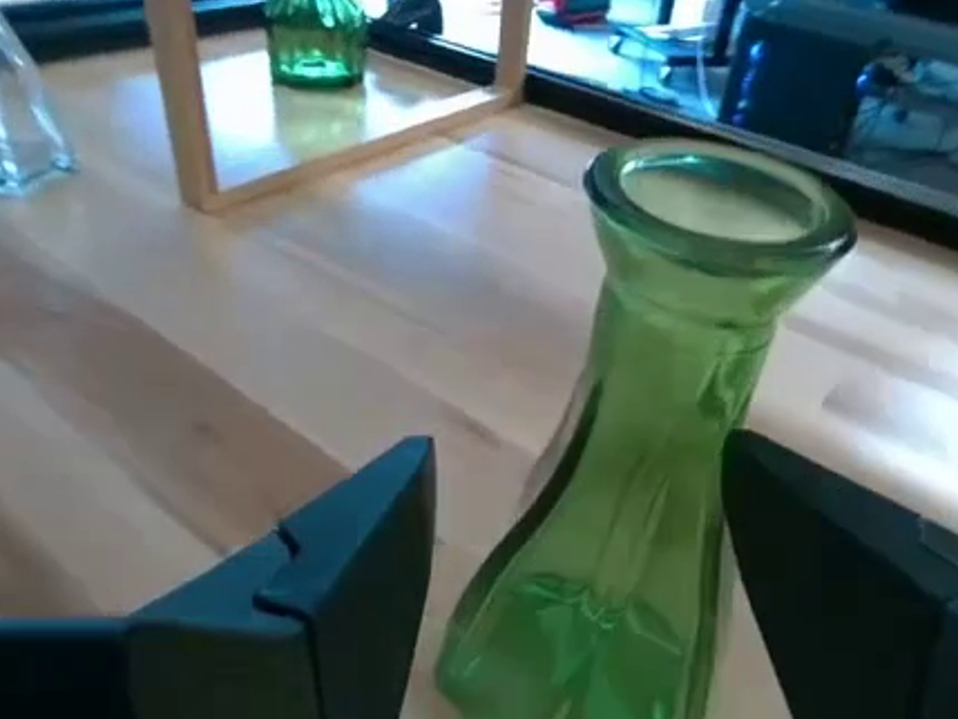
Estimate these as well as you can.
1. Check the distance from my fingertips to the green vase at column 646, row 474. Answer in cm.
0.9cm
